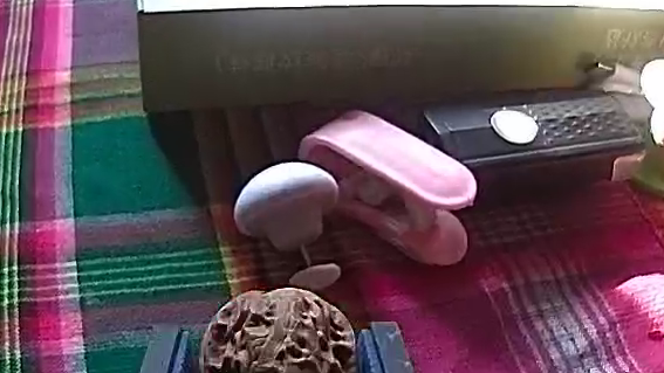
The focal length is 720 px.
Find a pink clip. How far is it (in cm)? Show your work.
Pixel: (401, 186)
Opposite edges: (314, 132), (463, 227)
Size in the image = sqrt((463 - 314)^2 + (227 - 132)^2) = 177 px
Real size: about 4.6 cm
Distance = focal length * real size / size in the image = 720 * 4.6 / 177 = 18.7 cm
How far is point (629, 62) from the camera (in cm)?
23.7
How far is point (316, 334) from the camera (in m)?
0.109
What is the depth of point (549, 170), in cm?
19.0
